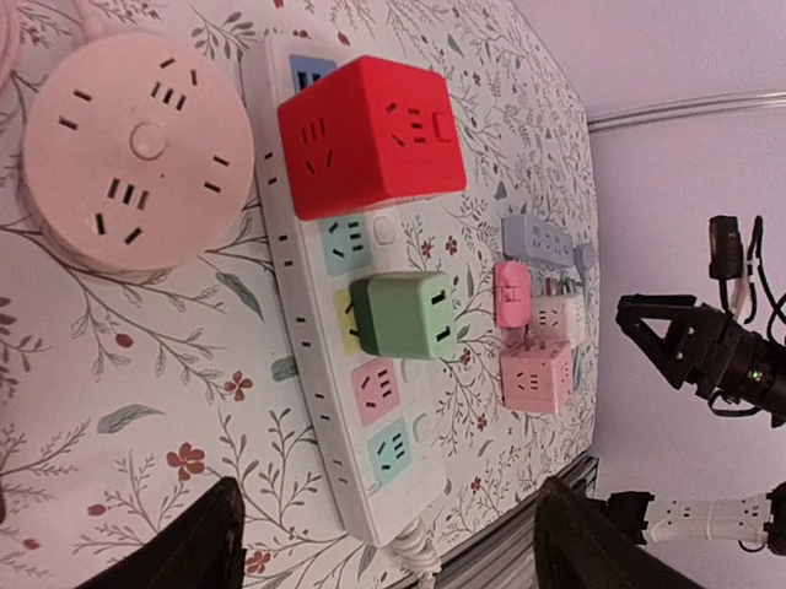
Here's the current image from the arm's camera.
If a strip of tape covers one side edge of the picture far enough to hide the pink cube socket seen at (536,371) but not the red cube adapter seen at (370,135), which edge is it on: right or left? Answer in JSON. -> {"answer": "right"}
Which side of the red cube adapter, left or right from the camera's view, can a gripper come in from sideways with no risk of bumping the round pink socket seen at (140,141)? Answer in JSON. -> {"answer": "right"}
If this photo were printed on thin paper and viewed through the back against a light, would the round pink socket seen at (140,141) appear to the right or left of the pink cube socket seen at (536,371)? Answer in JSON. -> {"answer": "right"}
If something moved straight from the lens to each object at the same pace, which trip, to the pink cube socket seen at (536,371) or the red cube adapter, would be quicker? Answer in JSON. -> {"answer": "the red cube adapter"}
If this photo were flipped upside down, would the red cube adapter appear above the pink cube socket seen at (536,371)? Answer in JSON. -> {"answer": "no"}
